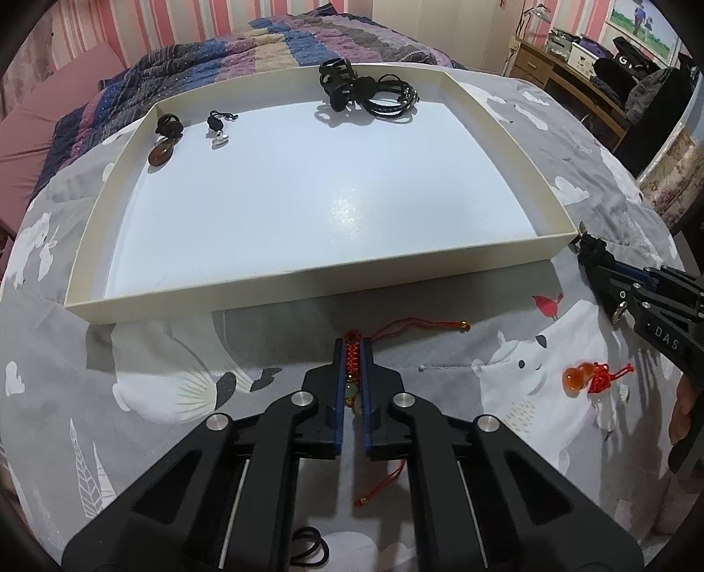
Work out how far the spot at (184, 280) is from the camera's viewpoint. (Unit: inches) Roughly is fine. It's 6 inches away.
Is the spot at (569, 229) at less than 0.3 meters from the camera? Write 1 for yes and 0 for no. 1
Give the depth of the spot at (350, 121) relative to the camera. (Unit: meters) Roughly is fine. Maybe 0.22 meters.
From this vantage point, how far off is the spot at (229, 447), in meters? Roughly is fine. 0.06 meters from the camera.
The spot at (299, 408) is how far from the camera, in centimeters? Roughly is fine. Roughly 7 centimeters.
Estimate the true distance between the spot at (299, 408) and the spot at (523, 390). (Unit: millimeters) It's about 126 millimeters.
